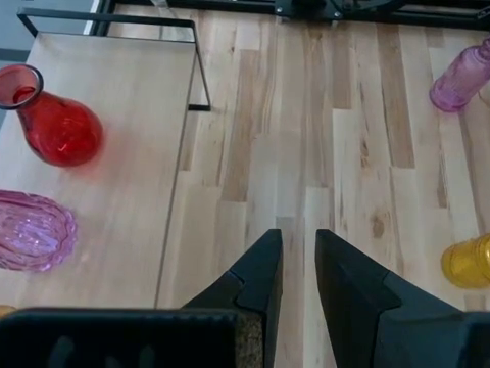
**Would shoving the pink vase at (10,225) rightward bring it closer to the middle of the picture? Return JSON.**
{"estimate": "yes"}

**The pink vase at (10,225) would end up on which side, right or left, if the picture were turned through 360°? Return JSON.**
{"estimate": "left"}

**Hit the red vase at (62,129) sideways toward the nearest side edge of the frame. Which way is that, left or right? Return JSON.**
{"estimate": "left"}

